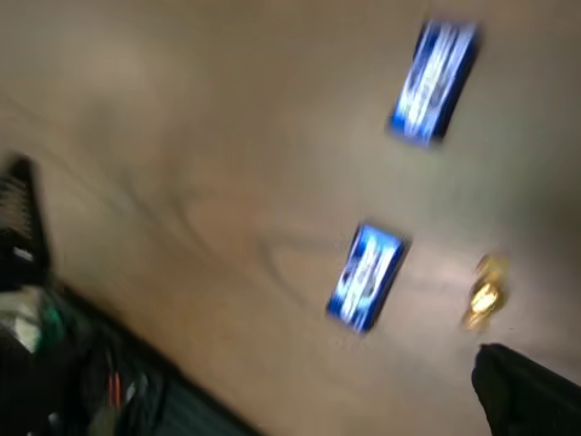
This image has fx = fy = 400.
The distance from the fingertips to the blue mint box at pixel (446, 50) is 0.242 m.
